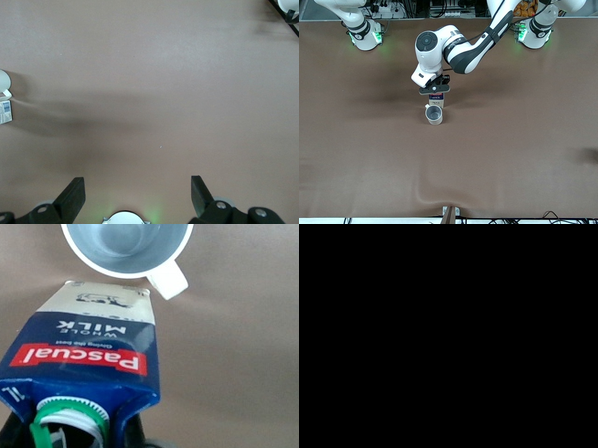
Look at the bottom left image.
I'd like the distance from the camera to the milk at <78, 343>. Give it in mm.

around 155 millimetres

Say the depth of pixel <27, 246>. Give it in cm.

around 29.0 centimetres

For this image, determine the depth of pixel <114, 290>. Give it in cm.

around 23.5 centimetres

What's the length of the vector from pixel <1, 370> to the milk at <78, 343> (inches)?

around 1.5 inches

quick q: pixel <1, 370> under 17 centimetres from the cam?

yes

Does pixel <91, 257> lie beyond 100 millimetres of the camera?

yes

